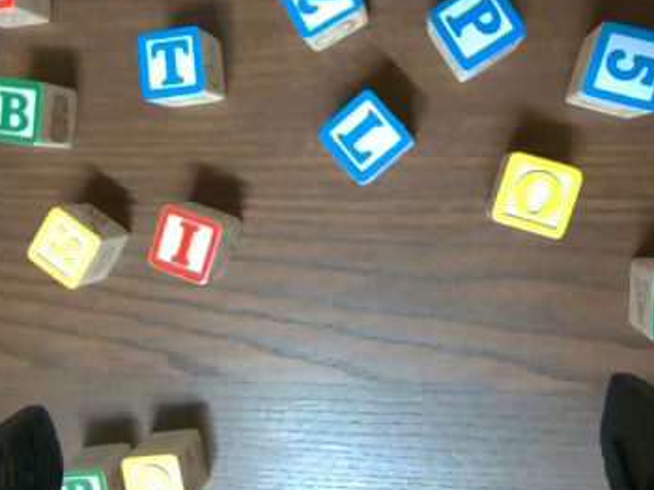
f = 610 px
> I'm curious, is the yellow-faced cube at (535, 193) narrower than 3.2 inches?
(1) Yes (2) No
1
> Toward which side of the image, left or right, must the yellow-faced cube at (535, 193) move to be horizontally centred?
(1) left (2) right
1
